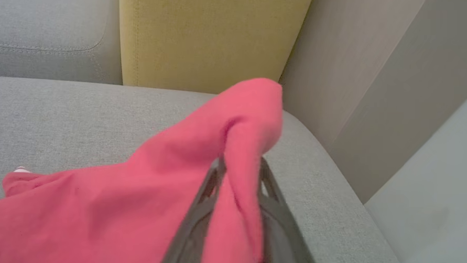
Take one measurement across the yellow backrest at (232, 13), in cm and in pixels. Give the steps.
Physical span: about 31.3 cm
Edge pixels: (119, 13), (306, 13)
Apparent span = 306 - 119 = 187 px
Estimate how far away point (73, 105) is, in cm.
28.7
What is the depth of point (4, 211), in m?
0.152
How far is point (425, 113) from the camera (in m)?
0.462
